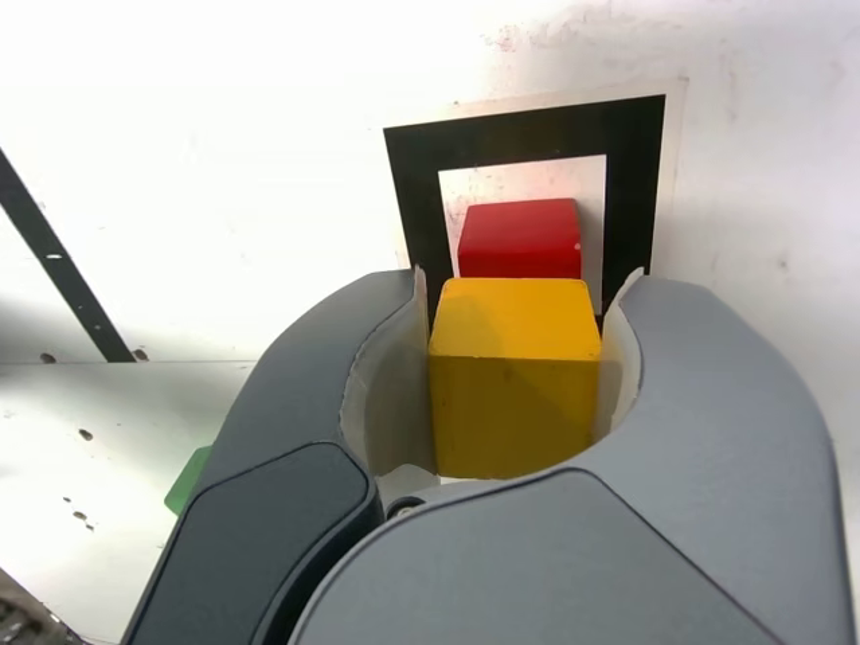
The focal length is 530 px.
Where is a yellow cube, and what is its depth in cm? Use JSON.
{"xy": [513, 376], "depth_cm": 11.6}
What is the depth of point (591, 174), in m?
0.191
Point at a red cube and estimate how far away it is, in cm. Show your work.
Pixel: (519, 237)
Edges: (460, 238), (581, 238)
Apparent span = 581 - 460 = 121 px
Real span ≈ 4.0 cm
Distance from the camera = focal length × real span / apparent span = 530 × 4.0 / 121 = 17.5 cm
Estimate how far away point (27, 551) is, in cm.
47.5
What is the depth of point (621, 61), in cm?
16.8
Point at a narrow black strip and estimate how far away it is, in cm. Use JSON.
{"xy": [54, 255], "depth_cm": 25.7}
